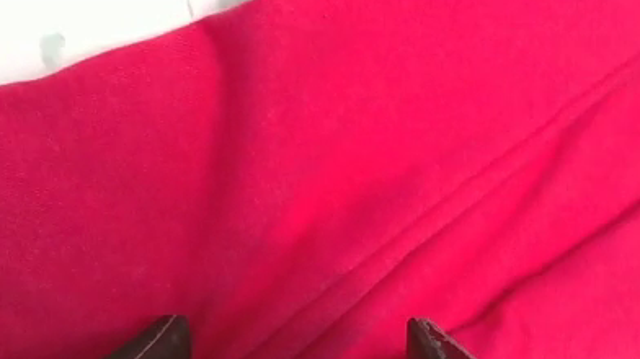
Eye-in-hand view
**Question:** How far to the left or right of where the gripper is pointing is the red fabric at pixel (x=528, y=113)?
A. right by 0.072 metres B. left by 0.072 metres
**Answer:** A

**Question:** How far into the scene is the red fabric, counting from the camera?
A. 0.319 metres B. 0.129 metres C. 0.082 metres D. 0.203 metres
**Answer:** D

